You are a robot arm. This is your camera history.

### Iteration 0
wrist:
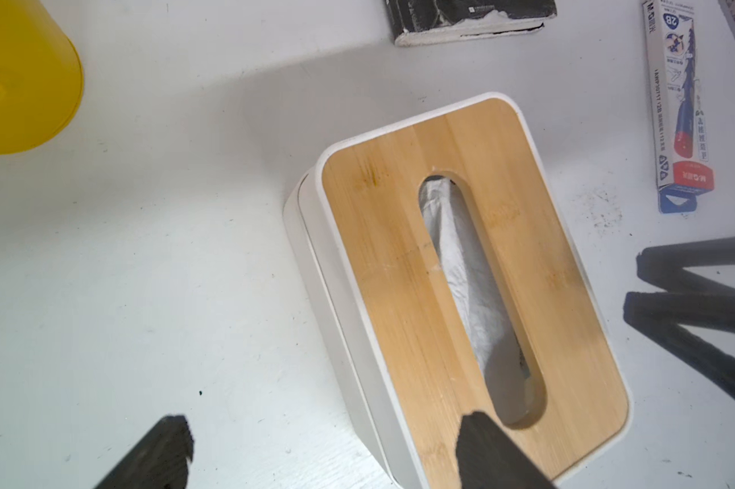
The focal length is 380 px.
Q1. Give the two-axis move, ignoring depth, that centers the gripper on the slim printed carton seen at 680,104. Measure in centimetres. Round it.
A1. right: 33, up: 1

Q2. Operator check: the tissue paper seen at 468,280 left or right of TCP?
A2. right

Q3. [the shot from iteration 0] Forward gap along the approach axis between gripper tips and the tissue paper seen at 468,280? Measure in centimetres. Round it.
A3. 11


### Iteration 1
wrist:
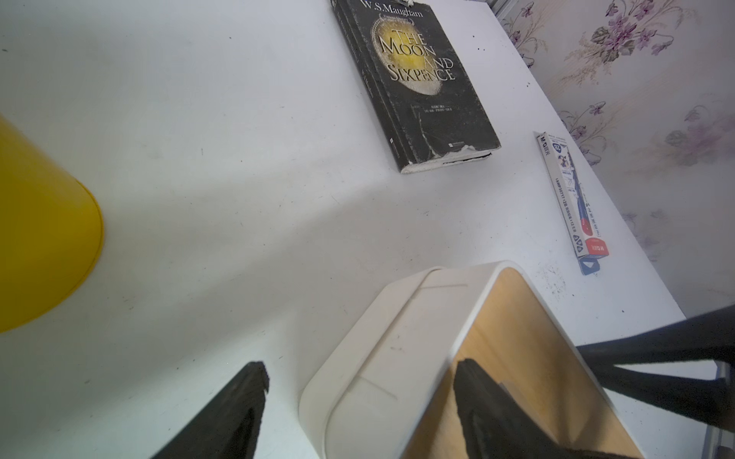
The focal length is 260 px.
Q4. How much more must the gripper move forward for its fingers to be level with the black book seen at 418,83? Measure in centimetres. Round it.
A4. 27


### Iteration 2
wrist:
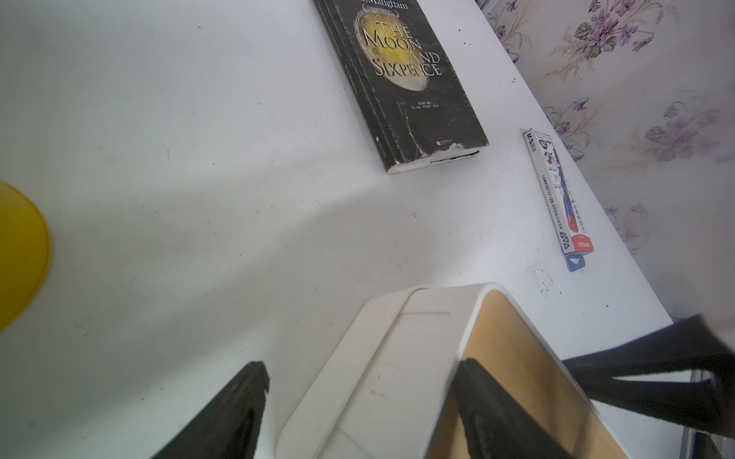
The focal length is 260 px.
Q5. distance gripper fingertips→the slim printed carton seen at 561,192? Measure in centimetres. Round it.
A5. 40

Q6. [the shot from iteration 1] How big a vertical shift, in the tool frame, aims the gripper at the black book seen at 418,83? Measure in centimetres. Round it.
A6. up: 9


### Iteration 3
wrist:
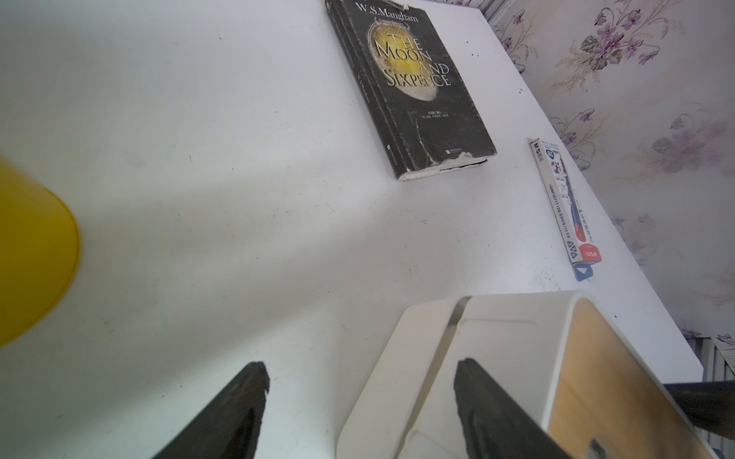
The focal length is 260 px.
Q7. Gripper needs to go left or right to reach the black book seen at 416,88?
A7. right

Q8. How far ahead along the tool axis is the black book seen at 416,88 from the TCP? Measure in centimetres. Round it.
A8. 27


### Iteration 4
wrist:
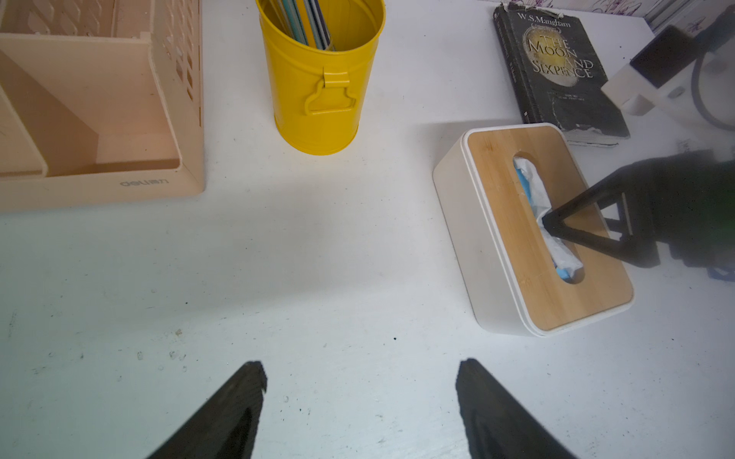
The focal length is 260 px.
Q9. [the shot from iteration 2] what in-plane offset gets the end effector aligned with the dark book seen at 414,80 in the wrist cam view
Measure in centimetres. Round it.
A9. right: 6, up: 9

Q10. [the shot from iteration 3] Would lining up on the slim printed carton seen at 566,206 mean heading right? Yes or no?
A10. Yes

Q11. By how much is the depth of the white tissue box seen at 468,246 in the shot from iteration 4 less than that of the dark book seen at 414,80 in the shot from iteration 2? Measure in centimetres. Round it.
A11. 4

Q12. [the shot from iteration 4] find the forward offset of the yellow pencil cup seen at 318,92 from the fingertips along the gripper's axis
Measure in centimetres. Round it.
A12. 15

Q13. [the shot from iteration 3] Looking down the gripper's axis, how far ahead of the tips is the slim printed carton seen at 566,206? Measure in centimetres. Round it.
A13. 27

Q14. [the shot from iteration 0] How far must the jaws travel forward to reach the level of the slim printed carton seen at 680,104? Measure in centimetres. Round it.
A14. 30

